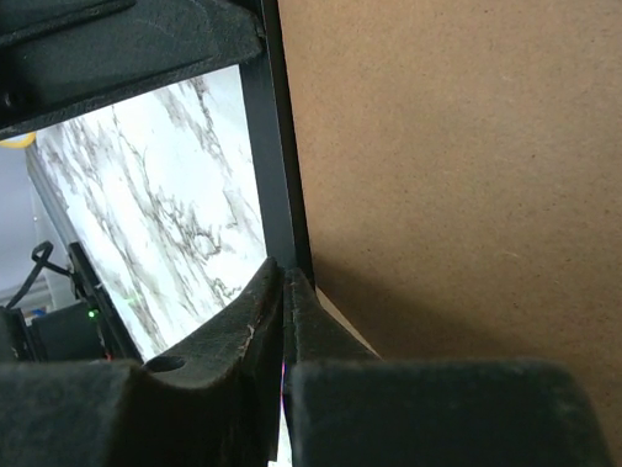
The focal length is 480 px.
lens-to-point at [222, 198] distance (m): 0.234
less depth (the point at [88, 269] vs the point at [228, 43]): point at [228, 43]
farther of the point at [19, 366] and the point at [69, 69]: point at [69, 69]
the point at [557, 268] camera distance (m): 0.093
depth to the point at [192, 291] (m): 0.297
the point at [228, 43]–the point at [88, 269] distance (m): 0.437
